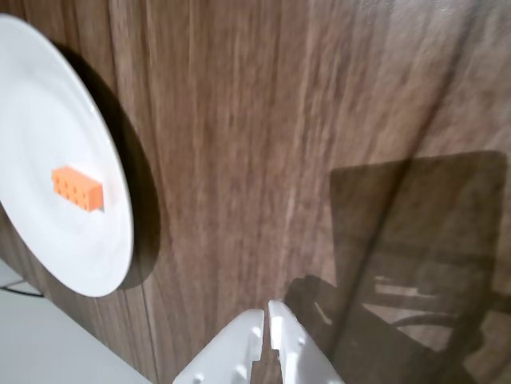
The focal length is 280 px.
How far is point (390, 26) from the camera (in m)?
0.083
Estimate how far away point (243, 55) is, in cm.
11.1
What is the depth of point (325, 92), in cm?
9.9
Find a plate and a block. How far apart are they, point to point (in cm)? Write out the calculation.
Plate: pixel (48, 96), depth ≈ 18.7 cm
Block: pixel (77, 188), depth ≈ 17.8 cm
Gap in the image plane ≈ 6.7 cm
Depth gap = 18.7 - 17.8 = 0.9 cm
Distance = sqrt(gap in the image plane^2 + depth gap^2) = sqrt(6.7^2 + 0.9^2) = 6.8 cm
